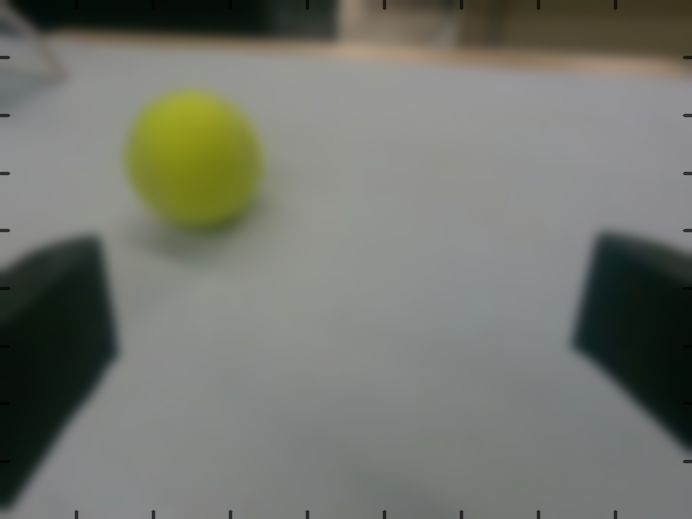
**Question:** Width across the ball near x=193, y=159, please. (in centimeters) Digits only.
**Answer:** 6.4

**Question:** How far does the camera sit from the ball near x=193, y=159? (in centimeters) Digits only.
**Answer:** 20.8

